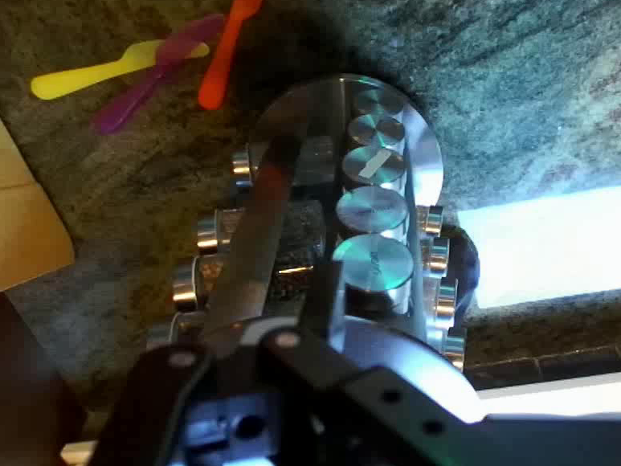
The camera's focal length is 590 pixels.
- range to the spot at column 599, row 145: 22 inches
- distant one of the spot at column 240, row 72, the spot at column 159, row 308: The spot at column 159, row 308
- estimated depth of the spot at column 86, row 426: 33 inches
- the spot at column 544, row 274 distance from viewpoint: 26 inches
